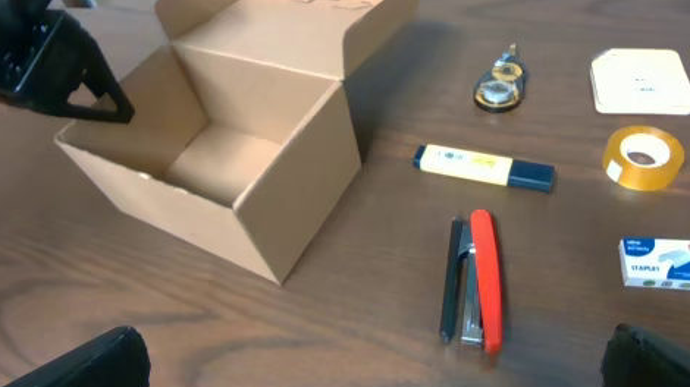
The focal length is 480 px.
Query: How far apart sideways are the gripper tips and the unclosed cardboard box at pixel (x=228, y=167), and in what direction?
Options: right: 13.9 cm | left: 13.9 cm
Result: left: 13.9 cm
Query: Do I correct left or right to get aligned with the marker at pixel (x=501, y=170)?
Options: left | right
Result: right
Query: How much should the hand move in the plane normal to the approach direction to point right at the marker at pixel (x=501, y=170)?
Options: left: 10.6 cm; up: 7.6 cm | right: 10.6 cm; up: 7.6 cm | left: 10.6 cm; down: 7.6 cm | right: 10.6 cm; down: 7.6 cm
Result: right: 10.6 cm; down: 7.6 cm
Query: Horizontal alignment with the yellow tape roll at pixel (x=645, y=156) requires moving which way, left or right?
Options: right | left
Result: right
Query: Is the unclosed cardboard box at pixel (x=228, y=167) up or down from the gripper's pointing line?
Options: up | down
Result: down
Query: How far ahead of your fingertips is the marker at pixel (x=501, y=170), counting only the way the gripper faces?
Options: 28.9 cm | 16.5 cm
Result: 28.9 cm
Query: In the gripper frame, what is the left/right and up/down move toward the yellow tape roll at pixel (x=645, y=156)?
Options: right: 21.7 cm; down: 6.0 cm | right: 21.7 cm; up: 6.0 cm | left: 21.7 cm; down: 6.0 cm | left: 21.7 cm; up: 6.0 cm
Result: right: 21.7 cm; down: 6.0 cm
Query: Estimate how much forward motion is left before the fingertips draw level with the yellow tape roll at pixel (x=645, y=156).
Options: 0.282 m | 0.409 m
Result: 0.282 m
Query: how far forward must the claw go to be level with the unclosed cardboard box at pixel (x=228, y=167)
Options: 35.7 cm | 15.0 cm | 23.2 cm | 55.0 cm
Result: 35.7 cm
